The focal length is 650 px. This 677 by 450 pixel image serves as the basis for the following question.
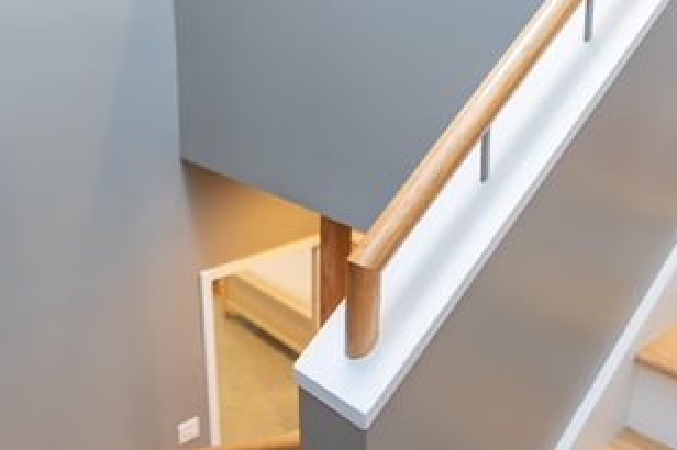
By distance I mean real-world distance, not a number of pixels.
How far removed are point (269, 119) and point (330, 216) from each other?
508 mm

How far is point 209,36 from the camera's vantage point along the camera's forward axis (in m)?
2.92

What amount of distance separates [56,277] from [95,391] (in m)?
0.72

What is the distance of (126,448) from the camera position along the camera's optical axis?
368 centimetres

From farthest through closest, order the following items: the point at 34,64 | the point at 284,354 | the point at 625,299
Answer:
the point at 284,354 > the point at 34,64 > the point at 625,299

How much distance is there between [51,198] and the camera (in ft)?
9.63

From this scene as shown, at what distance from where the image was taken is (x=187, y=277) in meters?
3.64

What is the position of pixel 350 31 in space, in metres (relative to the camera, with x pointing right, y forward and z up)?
(0.04, 2.31, 0.70)

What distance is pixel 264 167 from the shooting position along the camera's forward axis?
2.88m

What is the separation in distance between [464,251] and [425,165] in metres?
0.18

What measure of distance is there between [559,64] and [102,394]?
3.03 meters

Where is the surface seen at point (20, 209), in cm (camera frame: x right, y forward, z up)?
(-144, 285, 7)

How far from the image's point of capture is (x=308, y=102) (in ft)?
8.43

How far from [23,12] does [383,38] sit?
1.55 meters

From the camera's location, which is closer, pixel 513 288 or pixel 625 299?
pixel 513 288

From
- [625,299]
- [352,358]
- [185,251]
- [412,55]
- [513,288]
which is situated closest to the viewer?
[352,358]

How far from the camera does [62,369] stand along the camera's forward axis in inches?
127

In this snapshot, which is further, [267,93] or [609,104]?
[267,93]

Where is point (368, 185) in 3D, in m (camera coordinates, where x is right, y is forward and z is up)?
(0.11, 2.46, 0.15)

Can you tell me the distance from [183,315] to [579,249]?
279 centimetres

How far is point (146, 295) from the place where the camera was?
3.47m

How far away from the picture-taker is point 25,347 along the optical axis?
3.06 metres

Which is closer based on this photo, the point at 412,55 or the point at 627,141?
the point at 627,141
